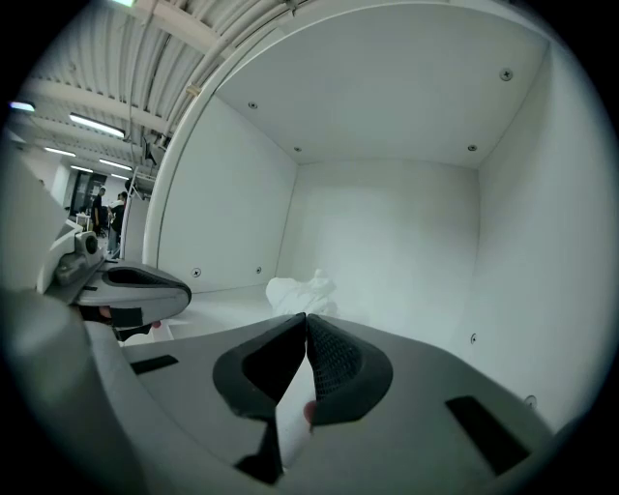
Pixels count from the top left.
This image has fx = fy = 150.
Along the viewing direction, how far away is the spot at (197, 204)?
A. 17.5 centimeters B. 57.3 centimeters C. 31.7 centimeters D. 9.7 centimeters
A. 17.5 centimeters
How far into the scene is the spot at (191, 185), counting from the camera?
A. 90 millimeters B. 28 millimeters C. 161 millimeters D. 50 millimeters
C. 161 millimeters
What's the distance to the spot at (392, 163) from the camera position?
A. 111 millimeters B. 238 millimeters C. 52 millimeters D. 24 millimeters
B. 238 millimeters
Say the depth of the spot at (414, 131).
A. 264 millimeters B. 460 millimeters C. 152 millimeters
C. 152 millimeters
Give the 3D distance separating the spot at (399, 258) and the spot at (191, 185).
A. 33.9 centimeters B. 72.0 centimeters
A. 33.9 centimeters
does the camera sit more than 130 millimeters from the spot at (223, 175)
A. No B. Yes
B. Yes
